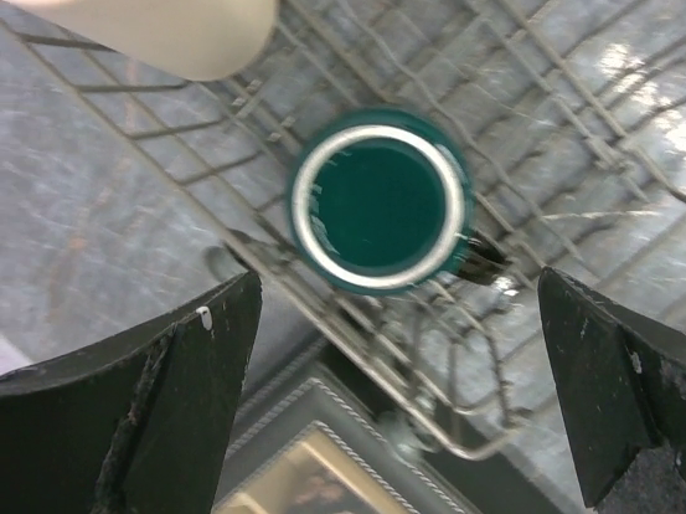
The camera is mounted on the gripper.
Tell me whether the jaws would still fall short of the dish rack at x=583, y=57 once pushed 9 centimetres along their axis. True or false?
true
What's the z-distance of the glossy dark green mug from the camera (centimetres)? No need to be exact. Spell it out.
twenty-one centimetres
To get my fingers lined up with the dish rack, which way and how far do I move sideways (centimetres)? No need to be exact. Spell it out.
right by ten centimetres
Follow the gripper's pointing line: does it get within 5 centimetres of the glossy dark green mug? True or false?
true
